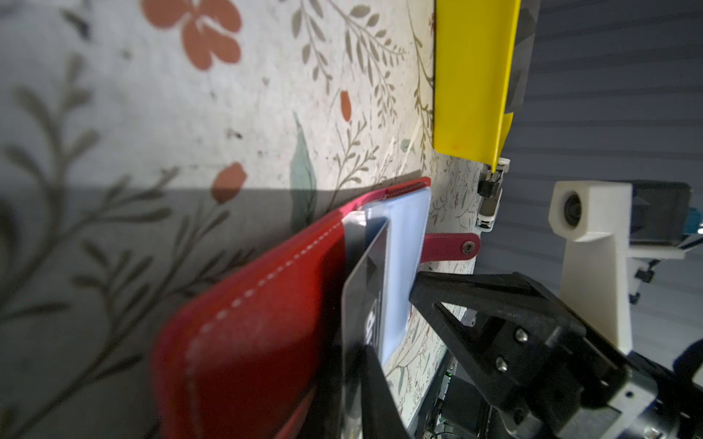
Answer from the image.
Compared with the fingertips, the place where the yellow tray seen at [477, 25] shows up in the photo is higher.
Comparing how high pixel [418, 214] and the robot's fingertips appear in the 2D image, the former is higher.
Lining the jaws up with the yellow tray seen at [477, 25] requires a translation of 6.3 cm right and 11.4 cm up.
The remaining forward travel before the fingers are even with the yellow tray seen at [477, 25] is 8.7 cm.
